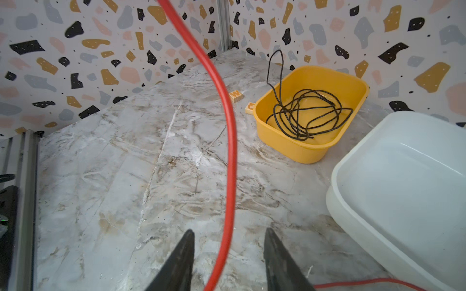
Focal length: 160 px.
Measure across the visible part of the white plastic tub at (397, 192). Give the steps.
Actual size ≈ 23.9 cm
Edges: (396, 112), (396, 277)
Size in the image = 277 - 112 = 165 px
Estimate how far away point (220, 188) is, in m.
0.302
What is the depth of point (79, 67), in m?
0.481
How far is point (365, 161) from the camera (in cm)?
30.1
